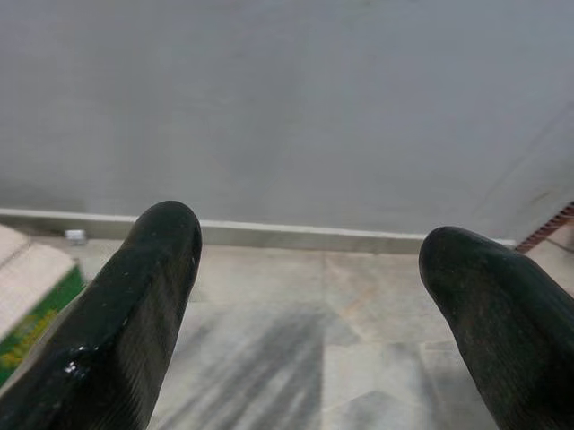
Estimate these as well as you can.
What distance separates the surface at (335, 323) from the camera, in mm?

972 millimetres.

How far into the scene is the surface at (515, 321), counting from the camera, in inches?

2.5 inches.

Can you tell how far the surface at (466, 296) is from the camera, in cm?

8.0 centimetres.

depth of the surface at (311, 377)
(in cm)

87.2 centimetres.

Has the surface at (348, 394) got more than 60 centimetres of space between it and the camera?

Yes.

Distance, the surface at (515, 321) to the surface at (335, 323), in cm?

95.0 centimetres.

